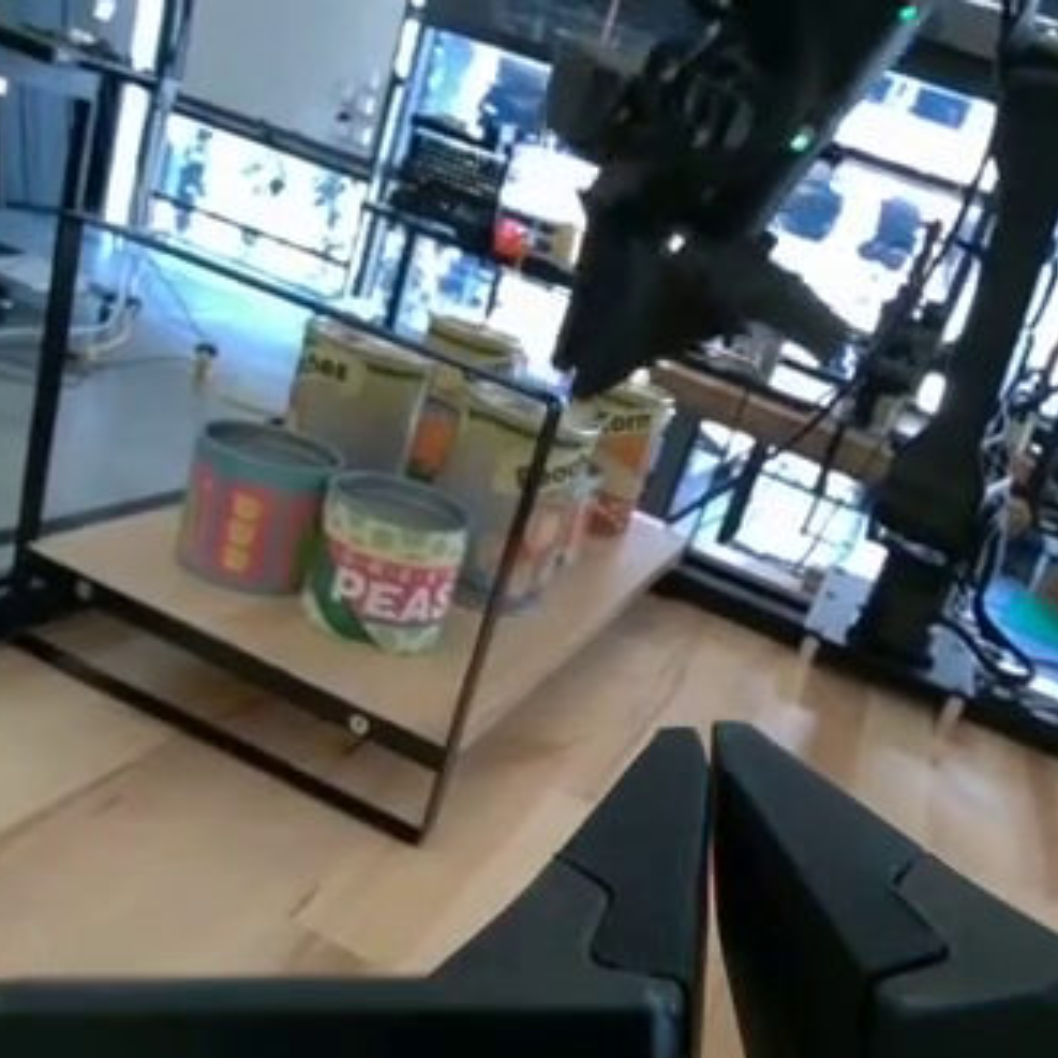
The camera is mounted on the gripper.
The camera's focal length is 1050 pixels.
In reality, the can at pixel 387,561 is 5.5 centimeters wide.
